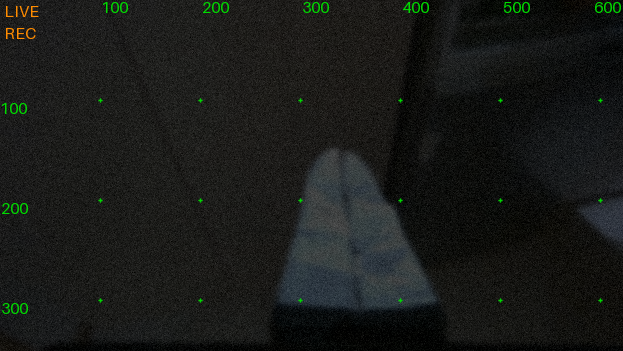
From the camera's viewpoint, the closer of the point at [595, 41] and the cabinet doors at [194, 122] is the cabinet doors at [194, 122].
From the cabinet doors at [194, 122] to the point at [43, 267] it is 23.7 in.
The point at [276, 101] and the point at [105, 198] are 17.3 in apart.
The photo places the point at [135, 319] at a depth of 44.8 in.
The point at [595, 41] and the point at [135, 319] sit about 62.4 in from each other.
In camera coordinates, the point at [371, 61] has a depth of 25.0 in.
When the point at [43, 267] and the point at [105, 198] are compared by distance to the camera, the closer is the point at [105, 198].
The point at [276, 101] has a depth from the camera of 25.4 in.
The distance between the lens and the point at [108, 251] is 32.8 in.
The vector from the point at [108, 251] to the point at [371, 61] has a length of 31.7 in.
